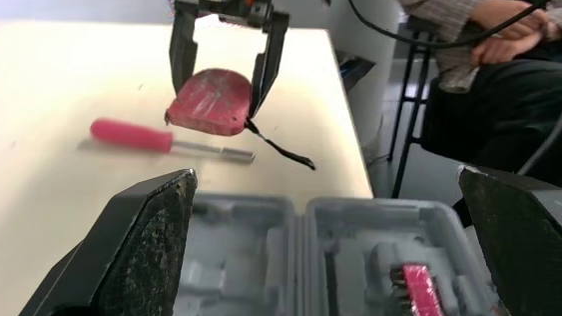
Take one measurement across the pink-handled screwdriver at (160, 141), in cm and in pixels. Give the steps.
True span ≈ 17.1 cm
Endpoints: (91, 127), (252, 161)
Span in pixels = √((252 − 91)² + (161 − 127)²) = 165 px
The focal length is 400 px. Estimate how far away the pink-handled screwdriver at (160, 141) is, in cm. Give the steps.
Distance = focal length × true span / span in pixels = 400 × 17.1 / 165 = 41.5 cm
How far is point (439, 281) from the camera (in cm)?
24.7
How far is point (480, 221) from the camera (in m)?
0.094
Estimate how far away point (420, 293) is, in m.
0.236
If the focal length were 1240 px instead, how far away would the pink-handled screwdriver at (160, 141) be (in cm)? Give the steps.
Distance = focal length × true span / span in pixels = 1240 × 17.1 / 165 = 128.5 cm
